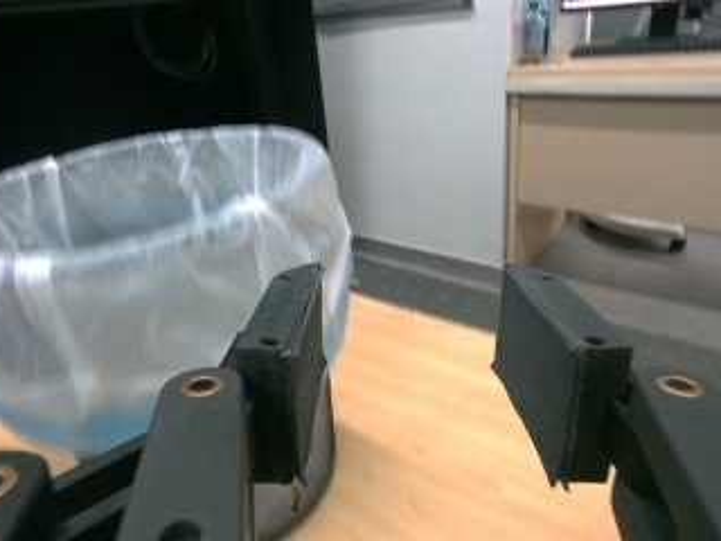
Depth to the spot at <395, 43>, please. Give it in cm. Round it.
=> 156
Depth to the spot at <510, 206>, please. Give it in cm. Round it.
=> 160
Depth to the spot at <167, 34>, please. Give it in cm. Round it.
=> 142
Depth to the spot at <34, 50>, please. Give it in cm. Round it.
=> 117
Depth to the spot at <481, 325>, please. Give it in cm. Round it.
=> 154
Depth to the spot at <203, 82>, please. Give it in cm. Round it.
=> 154
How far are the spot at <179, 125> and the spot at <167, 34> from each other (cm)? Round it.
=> 25
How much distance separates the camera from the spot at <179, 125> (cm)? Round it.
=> 150
